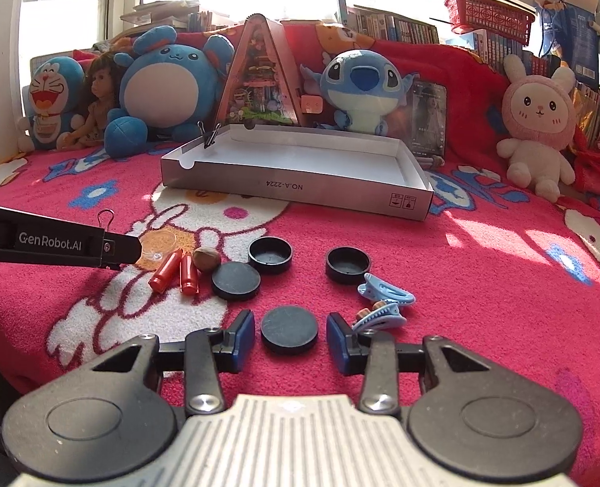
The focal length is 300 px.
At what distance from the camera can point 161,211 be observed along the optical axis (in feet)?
0.91

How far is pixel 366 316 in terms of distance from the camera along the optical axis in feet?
0.56

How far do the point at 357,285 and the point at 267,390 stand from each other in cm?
10.3

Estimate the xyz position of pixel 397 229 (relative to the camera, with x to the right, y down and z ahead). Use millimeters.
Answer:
(94, -13, 278)

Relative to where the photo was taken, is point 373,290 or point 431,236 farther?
point 431,236

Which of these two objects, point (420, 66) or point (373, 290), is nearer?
point (373, 290)

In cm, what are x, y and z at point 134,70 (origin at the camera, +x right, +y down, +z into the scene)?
(-30.8, -32.6, 43.0)

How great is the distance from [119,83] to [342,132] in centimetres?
46.8

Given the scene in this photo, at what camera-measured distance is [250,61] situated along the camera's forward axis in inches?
18.35

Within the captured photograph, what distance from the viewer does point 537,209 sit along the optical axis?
35.7 centimetres

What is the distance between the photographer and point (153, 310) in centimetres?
16.9

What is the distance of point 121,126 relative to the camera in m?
0.40

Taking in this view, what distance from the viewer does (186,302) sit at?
179 millimetres

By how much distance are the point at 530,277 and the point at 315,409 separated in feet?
0.88

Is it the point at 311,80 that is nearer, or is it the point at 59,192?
the point at 59,192

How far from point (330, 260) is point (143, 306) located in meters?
0.14

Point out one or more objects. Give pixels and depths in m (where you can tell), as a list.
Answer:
- flat black round cap (289, 330): 0.149 m
- red basket (489, 13)
- clear disc (161, 243)
- walnut (206, 259): 0.195 m
- triangular toy house (259, 75): 0.477 m
- pink blanket (497, 294): 0.200 m

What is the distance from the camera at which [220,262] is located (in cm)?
20.1
